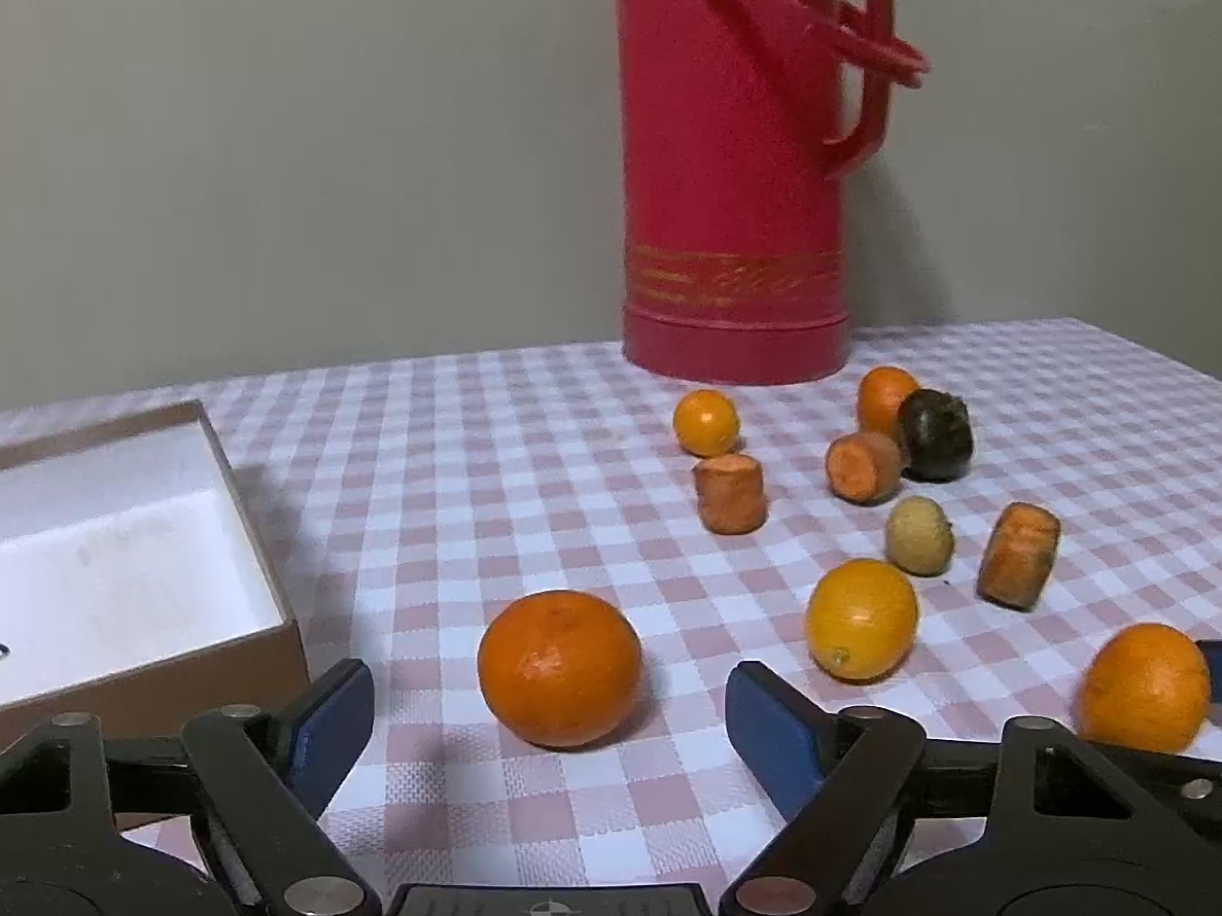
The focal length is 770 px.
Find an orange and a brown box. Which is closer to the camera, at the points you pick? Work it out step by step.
Orange: pixel (559, 662), depth ≈ 17.9 cm
Brown box: pixel (107, 556), depth ≈ 28.4 cm
Comparison: 17.9 < 28.4
Closer: orange
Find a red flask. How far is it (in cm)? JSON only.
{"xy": [736, 31], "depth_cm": 36.6}
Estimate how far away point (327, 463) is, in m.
0.37
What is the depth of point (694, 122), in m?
0.40
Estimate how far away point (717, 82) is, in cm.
38.6
